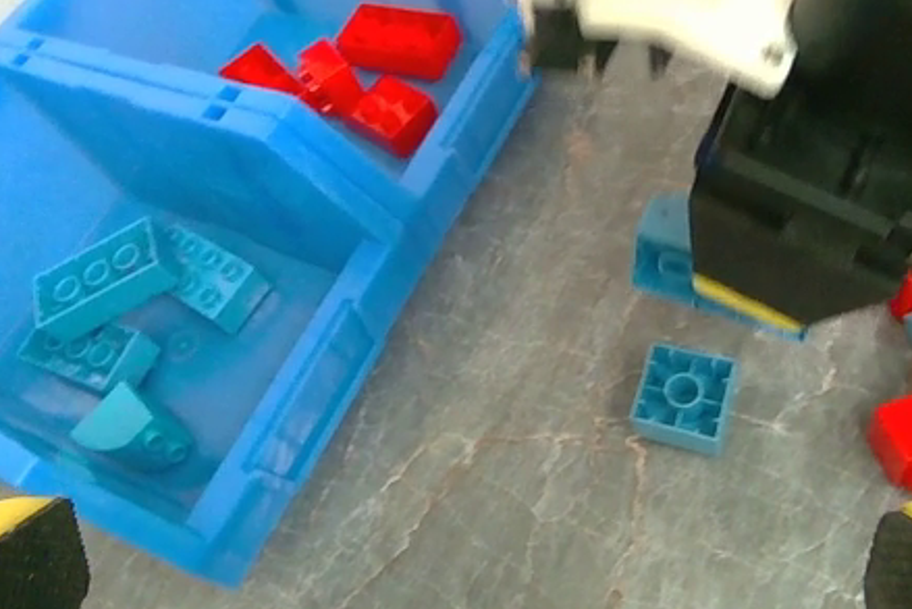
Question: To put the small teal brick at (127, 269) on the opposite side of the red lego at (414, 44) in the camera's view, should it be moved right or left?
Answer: Right

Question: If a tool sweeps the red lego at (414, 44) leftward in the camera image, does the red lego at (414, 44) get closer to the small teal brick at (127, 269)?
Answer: Yes

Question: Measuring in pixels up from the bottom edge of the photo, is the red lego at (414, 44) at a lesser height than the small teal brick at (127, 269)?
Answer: No

